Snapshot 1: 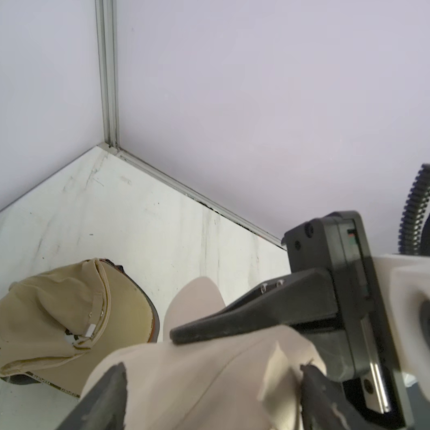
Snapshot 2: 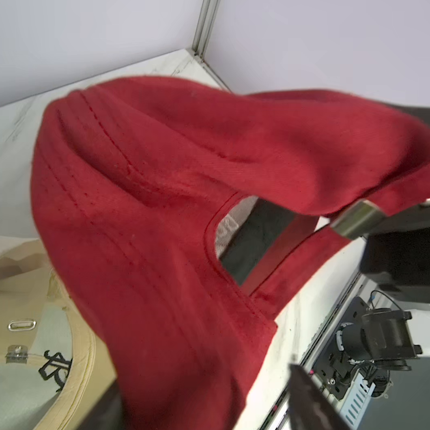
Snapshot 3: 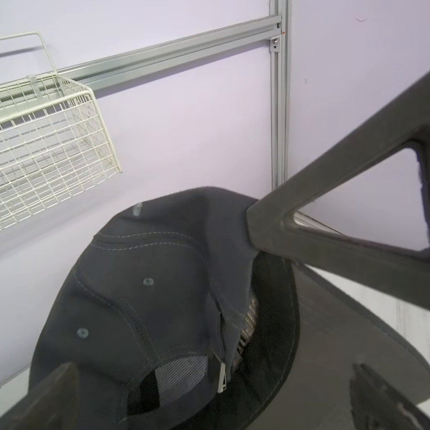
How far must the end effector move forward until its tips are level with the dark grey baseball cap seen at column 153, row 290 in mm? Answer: 90
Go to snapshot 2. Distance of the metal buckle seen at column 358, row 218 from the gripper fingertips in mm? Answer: 89
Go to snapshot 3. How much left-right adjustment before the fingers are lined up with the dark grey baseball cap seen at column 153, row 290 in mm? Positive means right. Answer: -45
